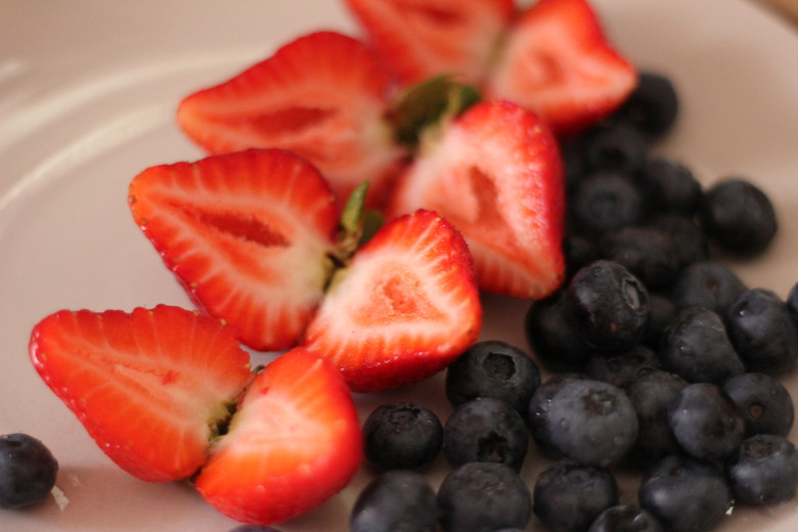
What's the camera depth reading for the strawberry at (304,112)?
It's 0.236 metres away.
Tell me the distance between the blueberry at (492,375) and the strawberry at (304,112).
Approximately 0.062 metres.
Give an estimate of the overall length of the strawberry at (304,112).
It comes to about 0.036 metres.
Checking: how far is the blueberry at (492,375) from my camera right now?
About 0.205 metres from the camera.
